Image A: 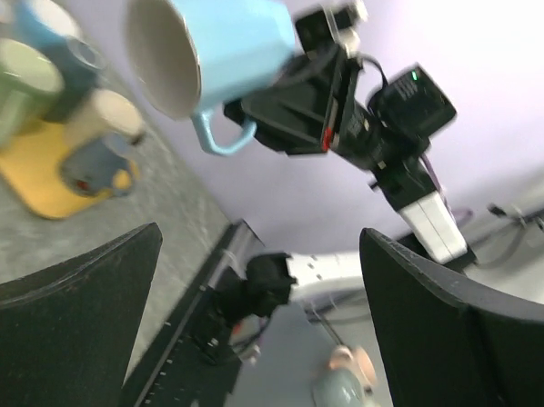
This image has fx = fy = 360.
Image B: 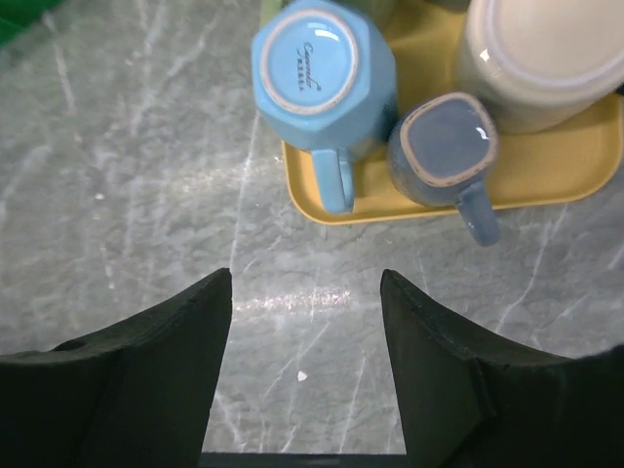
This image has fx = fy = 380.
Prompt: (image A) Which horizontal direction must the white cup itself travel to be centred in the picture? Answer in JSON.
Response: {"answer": "right"}

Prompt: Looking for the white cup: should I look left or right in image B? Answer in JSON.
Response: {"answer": "right"}

